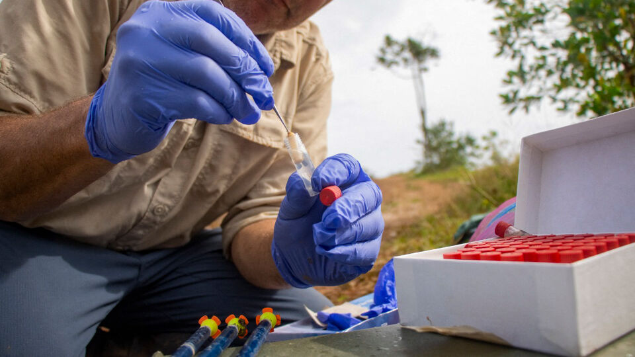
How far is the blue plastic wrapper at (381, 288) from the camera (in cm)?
59.4
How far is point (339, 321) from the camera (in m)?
0.55
